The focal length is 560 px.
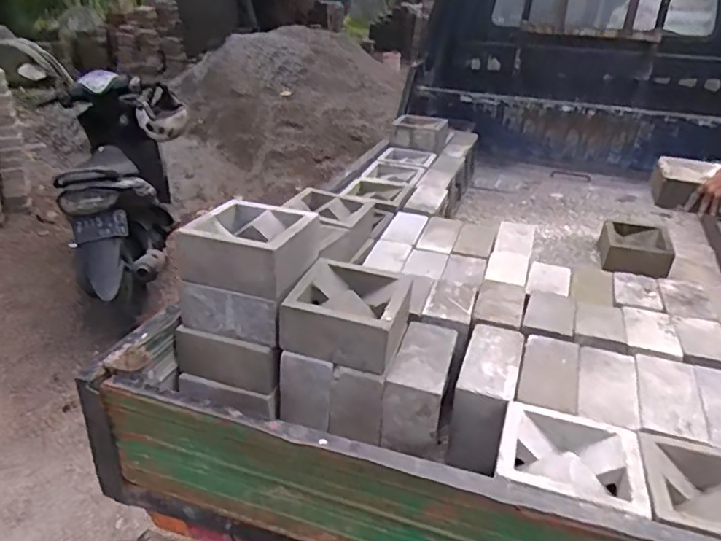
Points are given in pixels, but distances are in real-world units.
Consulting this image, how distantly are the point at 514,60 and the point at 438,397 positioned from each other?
6.013 ft

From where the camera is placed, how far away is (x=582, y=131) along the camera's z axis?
2380 mm

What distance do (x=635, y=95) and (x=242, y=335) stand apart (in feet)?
6.499

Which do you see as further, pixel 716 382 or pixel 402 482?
pixel 716 382

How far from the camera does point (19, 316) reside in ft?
7.723

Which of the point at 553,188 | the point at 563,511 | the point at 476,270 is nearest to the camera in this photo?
the point at 563,511

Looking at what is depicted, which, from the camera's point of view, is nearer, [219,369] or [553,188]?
[219,369]

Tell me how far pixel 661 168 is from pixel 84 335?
2.247 m

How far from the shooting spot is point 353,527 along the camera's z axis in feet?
2.746

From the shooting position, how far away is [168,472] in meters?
0.911

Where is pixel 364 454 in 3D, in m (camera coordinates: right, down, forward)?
(0.005, 0.261, 0.789)

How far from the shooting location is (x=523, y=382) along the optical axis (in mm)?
967

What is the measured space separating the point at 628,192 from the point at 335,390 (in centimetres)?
181.0

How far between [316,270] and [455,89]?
1.618 metres

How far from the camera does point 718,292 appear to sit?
4.358 feet

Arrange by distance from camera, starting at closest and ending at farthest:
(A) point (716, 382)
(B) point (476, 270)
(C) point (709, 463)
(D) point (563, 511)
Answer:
1. (D) point (563, 511)
2. (C) point (709, 463)
3. (A) point (716, 382)
4. (B) point (476, 270)

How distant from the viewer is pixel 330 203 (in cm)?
146.0

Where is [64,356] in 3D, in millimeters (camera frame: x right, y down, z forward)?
(-1174, 340, 2206)

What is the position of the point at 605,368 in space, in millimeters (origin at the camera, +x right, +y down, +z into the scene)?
(439, 176, 995)

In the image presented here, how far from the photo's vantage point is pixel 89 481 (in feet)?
5.713

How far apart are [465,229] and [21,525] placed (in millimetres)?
1534

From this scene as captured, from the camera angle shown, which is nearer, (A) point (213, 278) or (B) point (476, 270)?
(A) point (213, 278)

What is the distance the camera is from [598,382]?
96.5 cm
